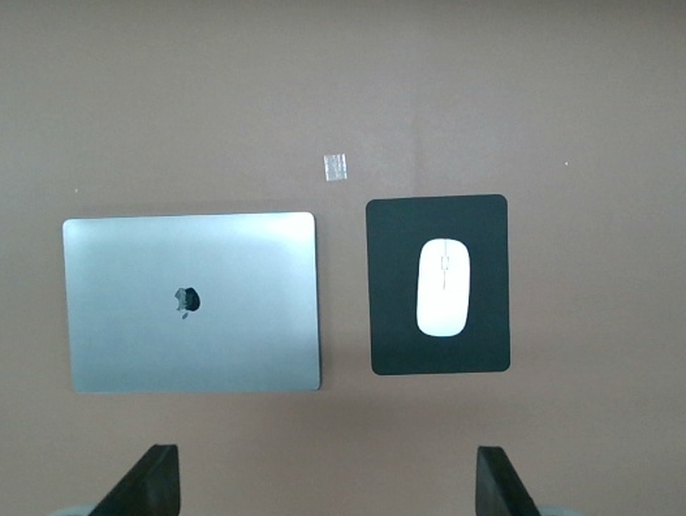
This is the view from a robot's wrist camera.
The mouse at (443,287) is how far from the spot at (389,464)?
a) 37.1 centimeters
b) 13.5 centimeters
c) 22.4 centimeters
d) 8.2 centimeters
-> c)
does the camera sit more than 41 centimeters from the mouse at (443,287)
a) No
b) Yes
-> b)
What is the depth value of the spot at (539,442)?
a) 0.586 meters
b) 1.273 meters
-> a)
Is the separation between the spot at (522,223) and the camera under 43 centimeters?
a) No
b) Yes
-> a)
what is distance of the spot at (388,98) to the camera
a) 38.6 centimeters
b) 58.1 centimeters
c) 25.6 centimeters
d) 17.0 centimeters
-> b)
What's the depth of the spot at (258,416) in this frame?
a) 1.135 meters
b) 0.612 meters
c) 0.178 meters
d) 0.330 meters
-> b)
